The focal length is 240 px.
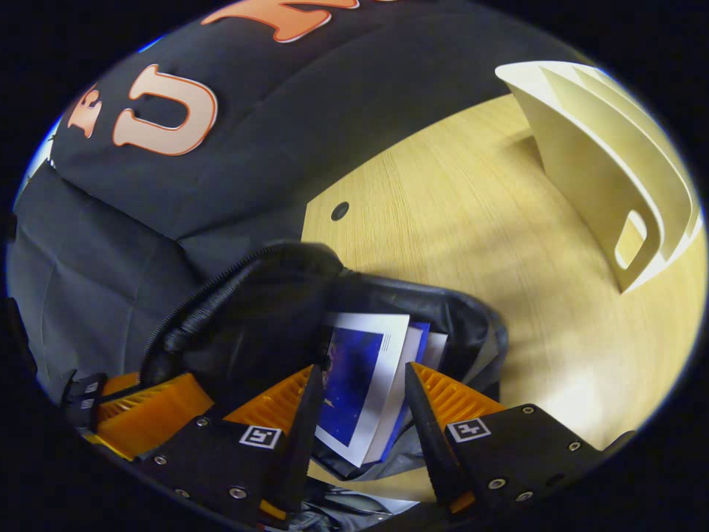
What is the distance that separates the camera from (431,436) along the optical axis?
69 millimetres

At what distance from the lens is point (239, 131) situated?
422 mm

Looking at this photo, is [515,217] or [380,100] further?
[380,100]

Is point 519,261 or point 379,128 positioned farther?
point 379,128

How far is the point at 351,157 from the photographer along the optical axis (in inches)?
21.80

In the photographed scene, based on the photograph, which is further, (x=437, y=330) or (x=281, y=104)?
(x=281, y=104)

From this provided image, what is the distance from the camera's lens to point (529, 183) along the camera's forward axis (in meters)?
0.252

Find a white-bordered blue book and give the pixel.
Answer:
(357,377)

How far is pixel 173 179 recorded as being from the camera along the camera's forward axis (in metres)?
0.498

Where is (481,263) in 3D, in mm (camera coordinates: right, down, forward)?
(161, -5, 270)

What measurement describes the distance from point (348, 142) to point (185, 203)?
0.542 meters

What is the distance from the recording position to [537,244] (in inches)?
8.71

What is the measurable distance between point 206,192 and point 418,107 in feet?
2.081

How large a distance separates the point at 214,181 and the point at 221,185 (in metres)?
0.027

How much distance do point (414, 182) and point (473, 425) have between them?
0.449m

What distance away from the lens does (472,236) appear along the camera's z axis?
294 millimetres

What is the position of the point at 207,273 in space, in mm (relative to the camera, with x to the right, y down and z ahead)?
(-573, 27, 797)

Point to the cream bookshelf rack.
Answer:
(609, 171)

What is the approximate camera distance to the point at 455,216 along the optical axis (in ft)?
1.074
